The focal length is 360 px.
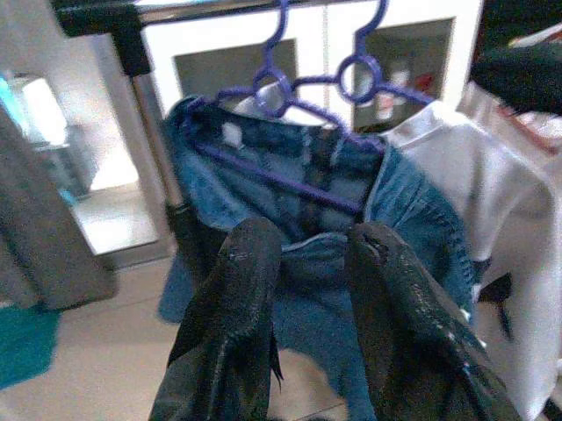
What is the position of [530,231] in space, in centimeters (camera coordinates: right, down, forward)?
(19.2, 1.5, 27.4)

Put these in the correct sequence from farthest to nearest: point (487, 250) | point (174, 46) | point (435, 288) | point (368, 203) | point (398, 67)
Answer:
1. point (398, 67)
2. point (174, 46)
3. point (487, 250)
4. point (368, 203)
5. point (435, 288)

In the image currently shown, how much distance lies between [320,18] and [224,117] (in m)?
0.464

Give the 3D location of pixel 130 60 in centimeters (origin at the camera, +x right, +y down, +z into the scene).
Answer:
(-10.9, -10.8, 25.2)

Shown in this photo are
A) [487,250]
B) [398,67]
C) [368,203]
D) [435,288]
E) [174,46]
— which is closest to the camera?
[435,288]

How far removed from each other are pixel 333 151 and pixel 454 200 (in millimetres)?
110

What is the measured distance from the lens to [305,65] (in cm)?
72.9

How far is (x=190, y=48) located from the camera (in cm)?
65.2

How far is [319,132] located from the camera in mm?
310

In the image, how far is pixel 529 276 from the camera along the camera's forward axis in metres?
0.291

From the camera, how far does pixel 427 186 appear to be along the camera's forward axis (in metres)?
0.234

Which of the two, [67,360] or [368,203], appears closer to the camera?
[368,203]

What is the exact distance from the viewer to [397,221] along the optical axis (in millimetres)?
237

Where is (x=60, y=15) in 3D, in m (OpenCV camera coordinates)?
(-0.141, -0.124, 0.224)

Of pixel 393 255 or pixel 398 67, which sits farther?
pixel 398 67

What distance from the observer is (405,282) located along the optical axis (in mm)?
67

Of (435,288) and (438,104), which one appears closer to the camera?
(435,288)

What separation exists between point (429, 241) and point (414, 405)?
0.645 ft

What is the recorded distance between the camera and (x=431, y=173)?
298 mm

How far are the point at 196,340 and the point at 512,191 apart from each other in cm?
28.1

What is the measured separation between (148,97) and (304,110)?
0.119 meters

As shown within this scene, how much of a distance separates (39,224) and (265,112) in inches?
34.05

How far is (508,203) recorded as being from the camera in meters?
0.273
